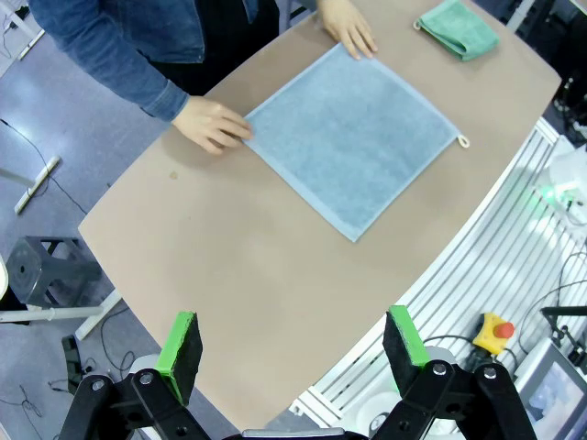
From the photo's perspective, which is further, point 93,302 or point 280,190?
point 93,302

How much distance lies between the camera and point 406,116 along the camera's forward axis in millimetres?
655

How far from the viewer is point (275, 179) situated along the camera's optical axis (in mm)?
652

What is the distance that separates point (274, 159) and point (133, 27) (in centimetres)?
41.5

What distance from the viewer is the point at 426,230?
610 millimetres

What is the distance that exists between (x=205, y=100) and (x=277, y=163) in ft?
0.631

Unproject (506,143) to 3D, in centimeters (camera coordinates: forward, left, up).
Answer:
(62.8, -48.3, 18.5)

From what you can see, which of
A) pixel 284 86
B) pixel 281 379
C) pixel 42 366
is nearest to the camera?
pixel 281 379

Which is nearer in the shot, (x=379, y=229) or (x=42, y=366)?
(x=379, y=229)

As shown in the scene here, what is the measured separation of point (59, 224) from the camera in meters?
1.657

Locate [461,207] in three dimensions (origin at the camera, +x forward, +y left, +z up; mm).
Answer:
(612, -340, 36)

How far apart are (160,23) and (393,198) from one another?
588 millimetres

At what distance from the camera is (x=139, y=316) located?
0.621 m

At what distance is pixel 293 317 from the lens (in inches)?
23.67

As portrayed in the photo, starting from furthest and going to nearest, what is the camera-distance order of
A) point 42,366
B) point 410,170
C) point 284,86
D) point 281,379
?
point 42,366
point 284,86
point 410,170
point 281,379

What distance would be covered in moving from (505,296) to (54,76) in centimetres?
294.2

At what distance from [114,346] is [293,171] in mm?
1469

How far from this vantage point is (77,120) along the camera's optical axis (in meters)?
1.777

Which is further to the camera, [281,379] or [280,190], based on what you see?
[280,190]

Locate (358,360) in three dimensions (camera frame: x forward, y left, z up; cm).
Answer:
(70.7, -14.9, -30.8)

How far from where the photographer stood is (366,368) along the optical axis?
0.702m

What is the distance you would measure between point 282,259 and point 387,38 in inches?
22.91

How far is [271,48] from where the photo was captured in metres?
0.715
